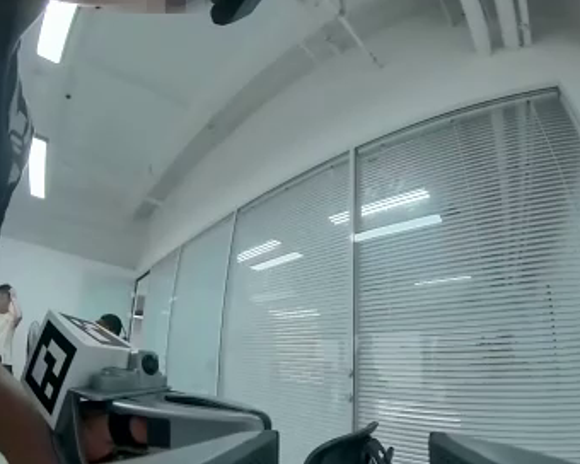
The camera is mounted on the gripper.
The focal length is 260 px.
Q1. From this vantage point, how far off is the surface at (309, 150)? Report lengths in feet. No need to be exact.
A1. 6 ft

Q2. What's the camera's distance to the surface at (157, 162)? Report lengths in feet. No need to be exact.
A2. 11 ft

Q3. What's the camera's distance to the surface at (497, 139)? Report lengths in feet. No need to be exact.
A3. 3 ft

